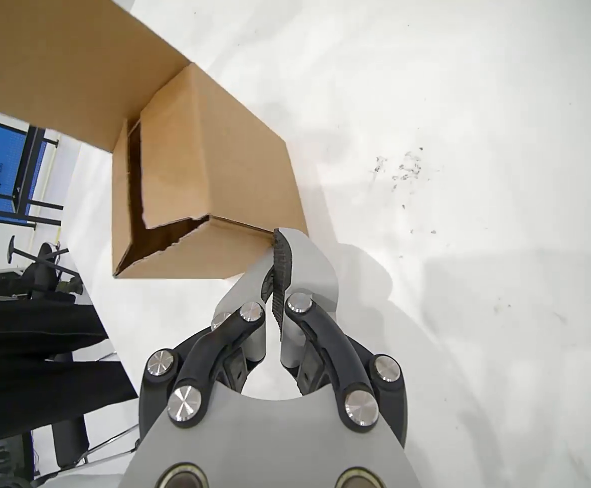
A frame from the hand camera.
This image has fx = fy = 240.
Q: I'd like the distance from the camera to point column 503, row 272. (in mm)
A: Point column 503, row 272 sits about 104 mm away.
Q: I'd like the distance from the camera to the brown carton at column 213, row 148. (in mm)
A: The brown carton at column 213, row 148 sits about 102 mm away.
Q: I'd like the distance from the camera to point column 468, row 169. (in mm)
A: Point column 468, row 169 sits about 115 mm away.
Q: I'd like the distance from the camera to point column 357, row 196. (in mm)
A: Point column 357, row 196 sits about 143 mm away.
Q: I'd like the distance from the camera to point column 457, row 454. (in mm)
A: Point column 457, row 454 sits about 103 mm away.
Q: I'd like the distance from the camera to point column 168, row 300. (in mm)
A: Point column 168, row 300 sits about 227 mm away.
